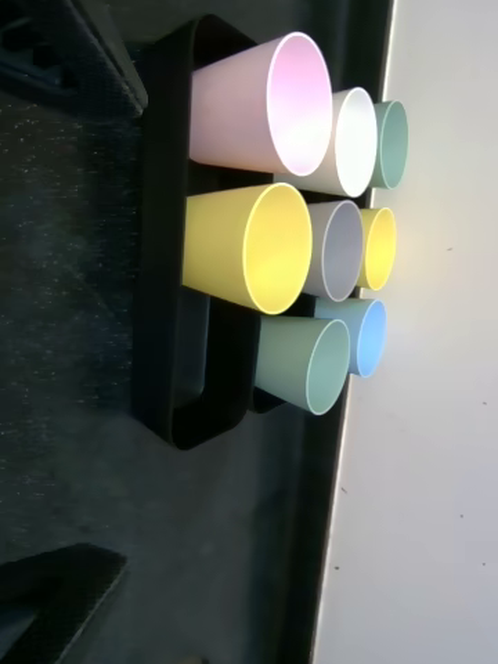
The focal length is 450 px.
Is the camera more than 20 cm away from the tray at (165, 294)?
Yes
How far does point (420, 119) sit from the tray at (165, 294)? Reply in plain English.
The segment joining the tray at (165, 294) and point (420, 119) has a length of 31.6 cm.
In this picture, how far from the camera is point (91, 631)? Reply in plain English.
The camera depth at point (91, 631) is 7.8 cm.
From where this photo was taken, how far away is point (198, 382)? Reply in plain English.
Point (198, 382) has a depth from the camera of 35.1 cm.
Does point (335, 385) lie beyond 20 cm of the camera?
Yes
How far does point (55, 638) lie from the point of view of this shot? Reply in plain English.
The depth of point (55, 638) is 7.3 cm.
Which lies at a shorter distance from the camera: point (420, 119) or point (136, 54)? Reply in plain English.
Measured from the camera, the closer of point (420, 119) and point (136, 54) is point (136, 54).
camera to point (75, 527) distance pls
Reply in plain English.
Point (75, 527) is at a depth of 28.3 cm.
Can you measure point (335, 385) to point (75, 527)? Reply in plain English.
The 3D distance between point (335, 385) and point (75, 527) comes to 21.3 cm.
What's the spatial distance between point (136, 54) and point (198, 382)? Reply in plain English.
The straight-line distance between point (136, 54) and point (198, 382) is 22.5 cm.
